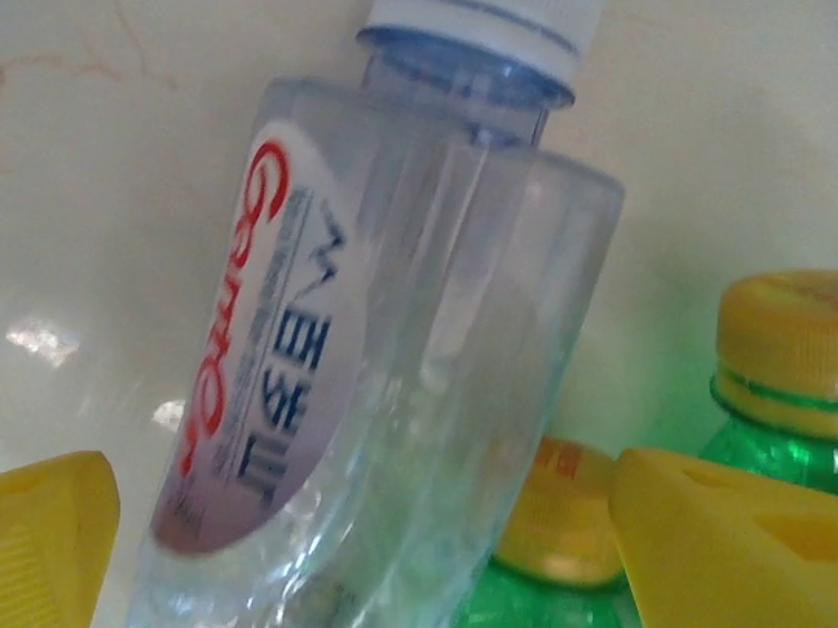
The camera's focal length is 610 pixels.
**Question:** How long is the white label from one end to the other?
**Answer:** Roughly 4.9 cm at its longest.

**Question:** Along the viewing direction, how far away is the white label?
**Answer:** I'd say 7.5 cm.

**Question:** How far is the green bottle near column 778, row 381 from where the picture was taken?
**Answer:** 9.7 cm or so.

